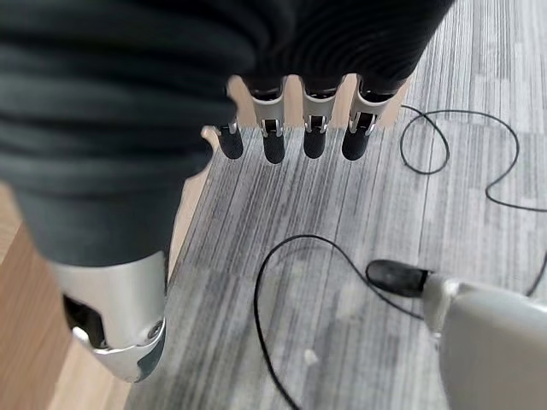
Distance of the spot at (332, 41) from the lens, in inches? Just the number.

2.8

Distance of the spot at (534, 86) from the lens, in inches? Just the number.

26.2

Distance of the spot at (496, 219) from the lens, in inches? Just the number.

22.7

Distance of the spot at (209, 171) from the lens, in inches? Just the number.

27.6

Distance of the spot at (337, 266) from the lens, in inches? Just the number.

23.1

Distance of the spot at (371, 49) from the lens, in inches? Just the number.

3.0

